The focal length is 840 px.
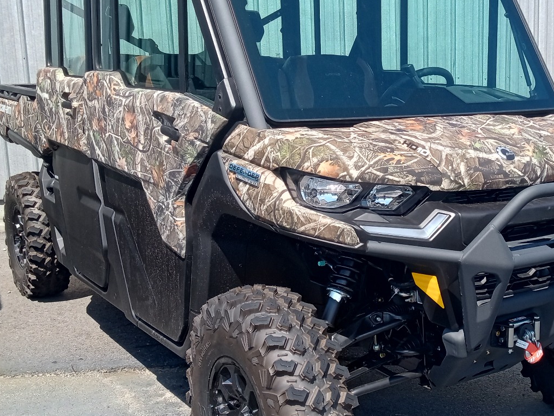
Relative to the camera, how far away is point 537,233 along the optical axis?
328 cm

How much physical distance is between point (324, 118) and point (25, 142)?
10.2 feet

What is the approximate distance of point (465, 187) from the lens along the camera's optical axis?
3.06 meters

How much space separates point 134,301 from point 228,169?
4.27 feet

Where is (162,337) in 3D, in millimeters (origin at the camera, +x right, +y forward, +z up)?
(-547, 4109, -627)

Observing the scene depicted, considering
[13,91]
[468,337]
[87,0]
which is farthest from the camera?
[13,91]

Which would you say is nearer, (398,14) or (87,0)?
(398,14)

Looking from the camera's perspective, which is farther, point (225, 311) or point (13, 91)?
point (13, 91)

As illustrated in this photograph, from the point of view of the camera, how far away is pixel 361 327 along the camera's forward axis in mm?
3436

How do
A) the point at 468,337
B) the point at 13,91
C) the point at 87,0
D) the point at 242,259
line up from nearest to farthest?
the point at 468,337
the point at 242,259
the point at 87,0
the point at 13,91

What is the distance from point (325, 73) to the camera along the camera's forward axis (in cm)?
353

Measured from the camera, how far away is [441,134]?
3.24m

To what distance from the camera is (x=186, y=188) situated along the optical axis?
366cm

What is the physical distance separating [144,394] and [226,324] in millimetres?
1697

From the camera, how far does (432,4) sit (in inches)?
157

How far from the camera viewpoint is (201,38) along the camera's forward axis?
354cm

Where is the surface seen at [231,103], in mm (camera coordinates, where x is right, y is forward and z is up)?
(-178, 3326, 410)

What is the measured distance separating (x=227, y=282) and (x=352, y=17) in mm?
1301

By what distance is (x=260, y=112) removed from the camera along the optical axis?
10.7 feet

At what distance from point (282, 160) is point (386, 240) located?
488mm

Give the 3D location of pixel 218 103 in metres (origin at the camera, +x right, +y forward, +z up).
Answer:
(-0.23, 3.40, 0.42)

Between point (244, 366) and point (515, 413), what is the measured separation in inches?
77.3

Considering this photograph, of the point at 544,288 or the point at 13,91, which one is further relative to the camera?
the point at 13,91
